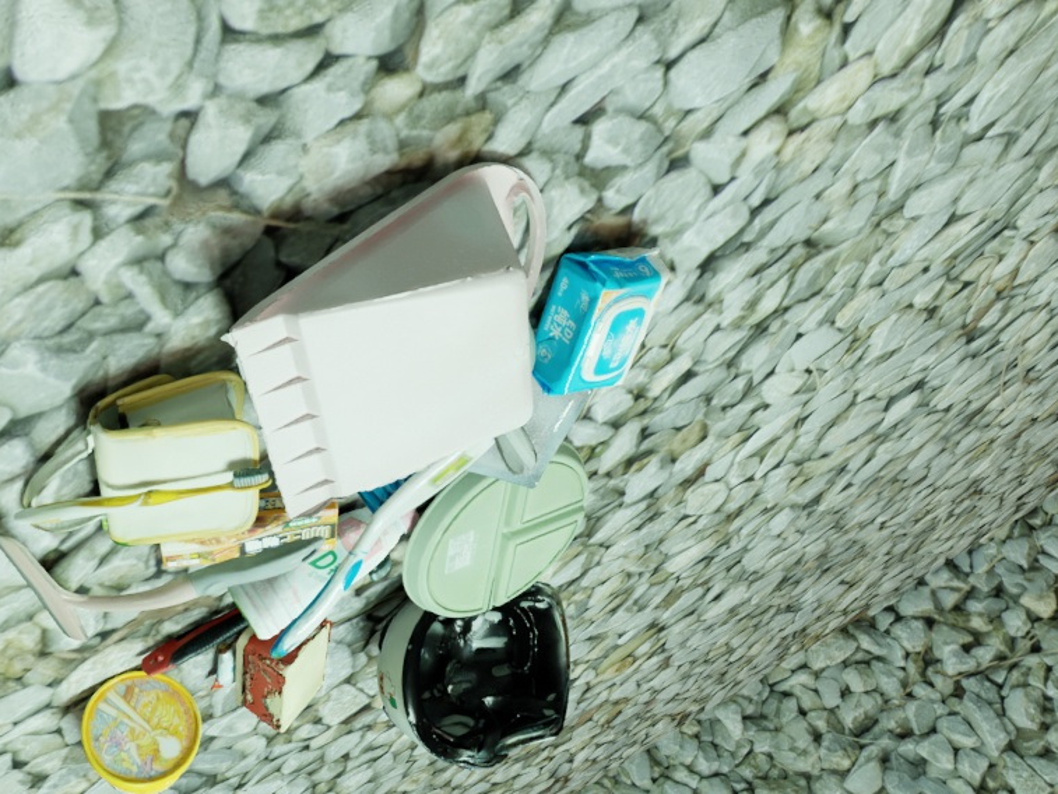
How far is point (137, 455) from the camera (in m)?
0.95
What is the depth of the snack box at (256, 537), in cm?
111.1
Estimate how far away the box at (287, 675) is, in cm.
136.8
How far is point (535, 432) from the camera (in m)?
1.19
